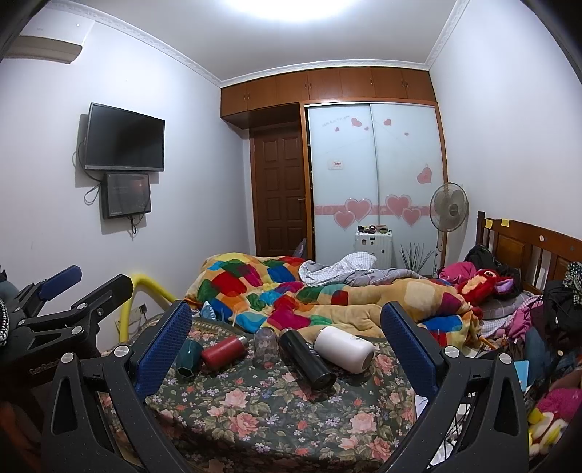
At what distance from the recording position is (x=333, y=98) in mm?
2032

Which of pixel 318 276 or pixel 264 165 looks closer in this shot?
pixel 318 276

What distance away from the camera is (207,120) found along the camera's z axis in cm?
217.0

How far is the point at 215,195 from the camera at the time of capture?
96.19 inches

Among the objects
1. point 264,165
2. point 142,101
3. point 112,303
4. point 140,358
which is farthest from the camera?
point 264,165

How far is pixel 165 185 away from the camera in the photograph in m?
1.660

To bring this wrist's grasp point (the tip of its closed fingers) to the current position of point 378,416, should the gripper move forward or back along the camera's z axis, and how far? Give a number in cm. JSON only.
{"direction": "forward", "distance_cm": 18.4}

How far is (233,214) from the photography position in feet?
9.387

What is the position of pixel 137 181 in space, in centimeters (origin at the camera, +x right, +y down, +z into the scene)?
(-102.1, -40.9, 128.2)

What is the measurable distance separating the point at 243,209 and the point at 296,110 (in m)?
1.553

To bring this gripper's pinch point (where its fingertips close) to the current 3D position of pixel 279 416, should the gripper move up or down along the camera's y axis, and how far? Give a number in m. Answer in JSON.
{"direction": "down", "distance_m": 0.316}

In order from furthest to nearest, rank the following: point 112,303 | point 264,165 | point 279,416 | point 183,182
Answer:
point 264,165 → point 183,182 → point 279,416 → point 112,303

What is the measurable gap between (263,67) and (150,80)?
1342 mm

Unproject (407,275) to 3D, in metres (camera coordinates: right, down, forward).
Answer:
(0.586, 0.164, 0.948)

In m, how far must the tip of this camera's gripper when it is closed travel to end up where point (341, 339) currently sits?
0.415

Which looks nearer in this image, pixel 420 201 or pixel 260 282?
pixel 260 282

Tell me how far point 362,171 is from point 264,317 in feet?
6.084

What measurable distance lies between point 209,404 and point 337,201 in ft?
7.200

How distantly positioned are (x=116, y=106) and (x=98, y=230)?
2.892 ft

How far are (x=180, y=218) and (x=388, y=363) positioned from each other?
6.303 feet

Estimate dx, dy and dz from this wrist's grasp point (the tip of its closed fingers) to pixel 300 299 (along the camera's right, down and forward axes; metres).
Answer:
(0.076, 0.242, 0.908)

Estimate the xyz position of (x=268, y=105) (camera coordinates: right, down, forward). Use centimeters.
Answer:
(-18.4, -155.0, 224.1)

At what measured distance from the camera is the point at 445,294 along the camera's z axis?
699 millimetres

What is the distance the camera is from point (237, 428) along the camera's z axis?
12.48 inches

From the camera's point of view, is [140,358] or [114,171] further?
[114,171]

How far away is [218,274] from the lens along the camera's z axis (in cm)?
109.6

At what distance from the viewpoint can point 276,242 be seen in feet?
10.582
